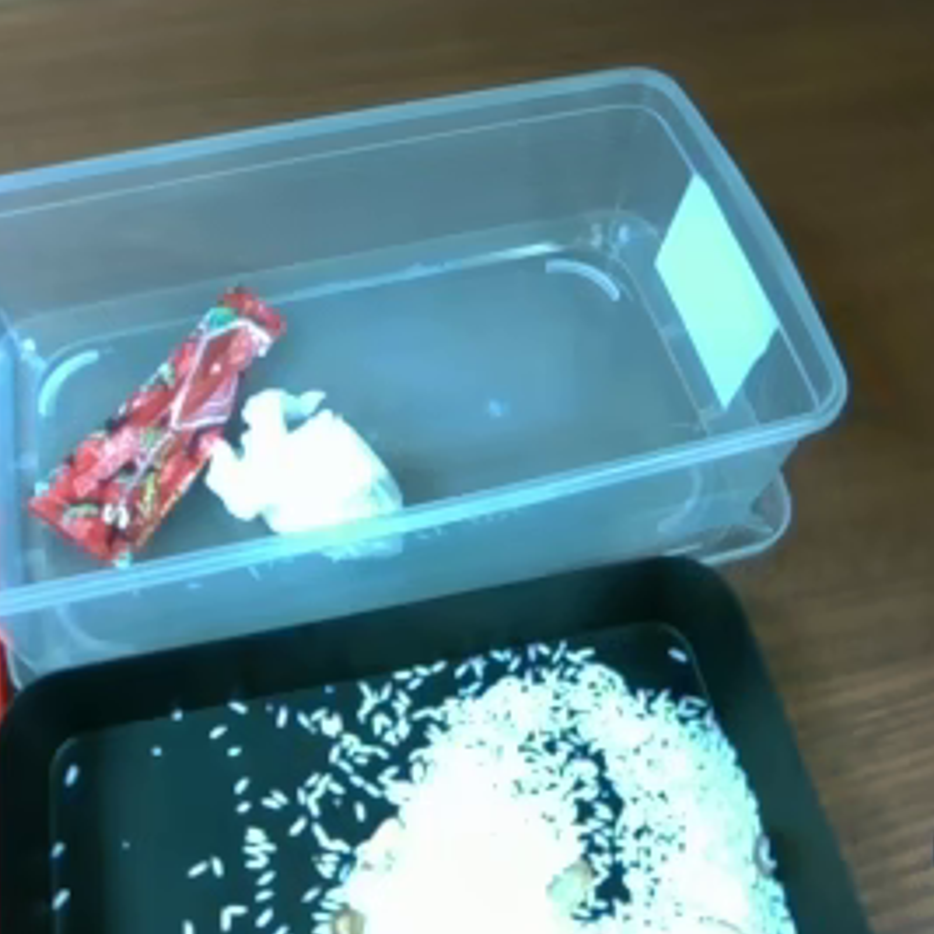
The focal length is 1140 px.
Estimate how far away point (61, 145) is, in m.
0.60
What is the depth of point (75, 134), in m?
0.60
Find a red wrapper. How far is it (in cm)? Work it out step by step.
Position in the image: (106, 494)
Opposite edges: (71, 538), (274, 315)
Size in pixels = √((274 − 71)² + (538 − 315)²) = 302 px
Physical size ≈ 12.9 cm
Distance = focal length × physical size ÷ size in pixels = 1140 × 12.9 ÷ 302 = 48.7 cm
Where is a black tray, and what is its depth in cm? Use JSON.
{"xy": [138, 820], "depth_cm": 40.2}
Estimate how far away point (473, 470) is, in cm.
48.0
